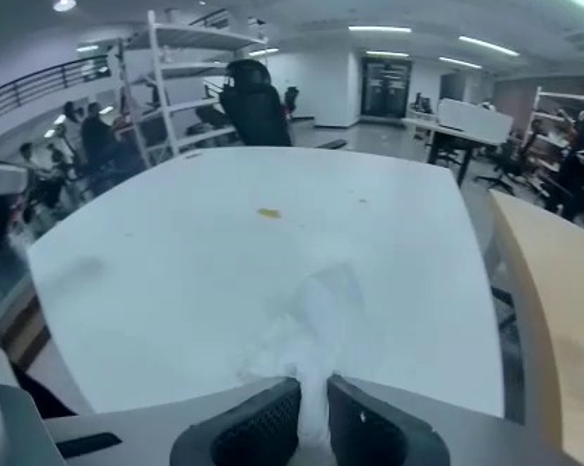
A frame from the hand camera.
depth from camera for the point at (352, 283) Estimated at 14.0 cm.
I need to know: is the point at (199, 97) over 680 cm from the camera? True or false? false
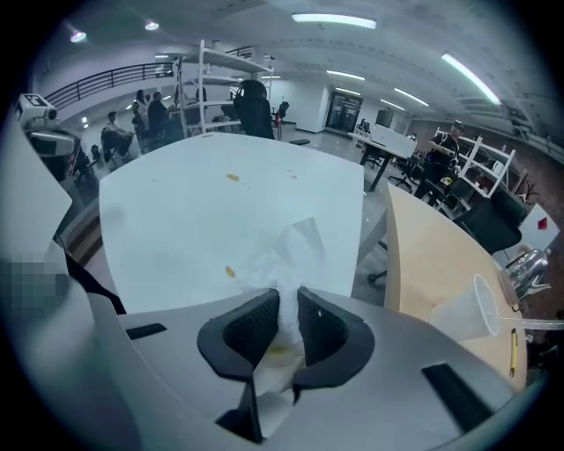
depth from camera for the point at (226, 118) Estimated at 196.6 cm.
I need to know: is the point at (313, 105) over 1000 cm from the camera? True or false? false
